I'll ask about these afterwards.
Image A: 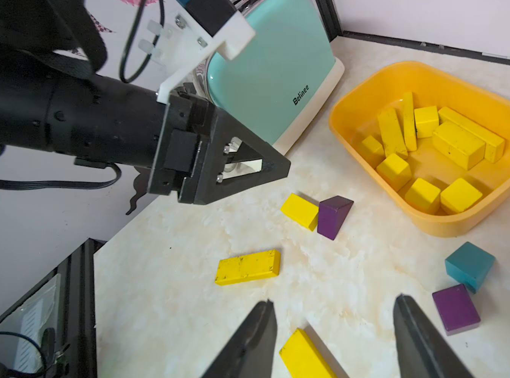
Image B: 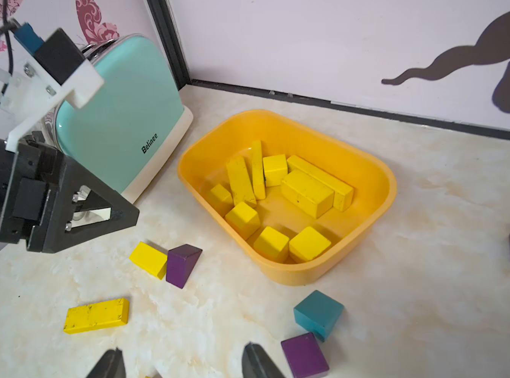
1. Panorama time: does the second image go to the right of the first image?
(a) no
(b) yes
(b) yes
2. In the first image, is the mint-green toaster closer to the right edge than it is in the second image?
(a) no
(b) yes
(b) yes
